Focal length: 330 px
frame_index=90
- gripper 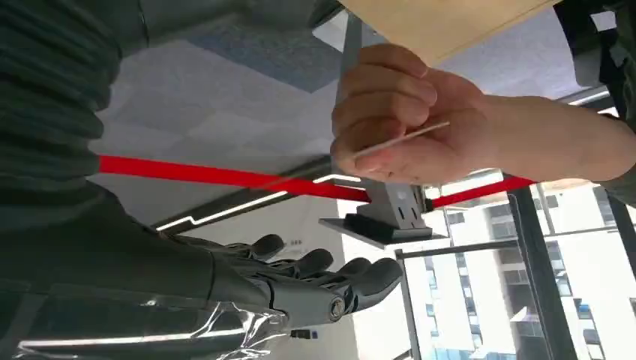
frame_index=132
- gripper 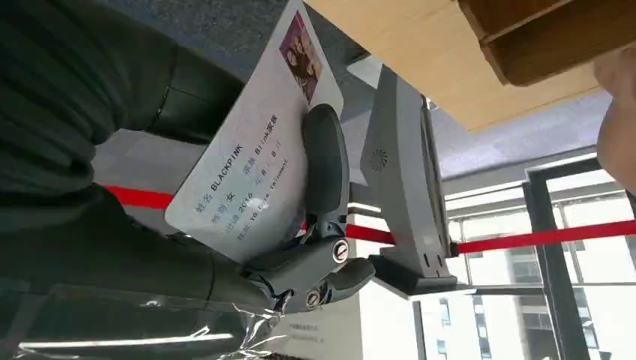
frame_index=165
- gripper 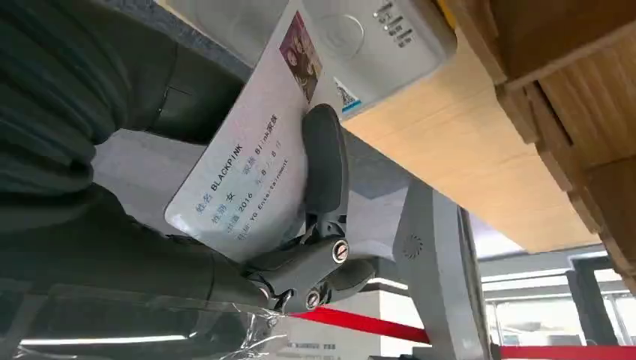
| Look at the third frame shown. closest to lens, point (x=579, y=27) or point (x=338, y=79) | point (x=579, y=27) |
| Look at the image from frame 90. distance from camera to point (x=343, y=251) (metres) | 3.13 |
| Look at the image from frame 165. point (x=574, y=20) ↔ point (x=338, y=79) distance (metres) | 0.10 |
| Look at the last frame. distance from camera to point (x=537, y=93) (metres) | 0.14 |
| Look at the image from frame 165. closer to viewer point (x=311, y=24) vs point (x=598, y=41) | point (x=598, y=41) |
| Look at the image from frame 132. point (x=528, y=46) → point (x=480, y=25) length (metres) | 0.04 |
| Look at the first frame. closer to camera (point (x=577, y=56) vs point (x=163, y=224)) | point (x=577, y=56) |
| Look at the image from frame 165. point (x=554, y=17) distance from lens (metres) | 0.10 |
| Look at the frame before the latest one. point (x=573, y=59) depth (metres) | 0.16 |
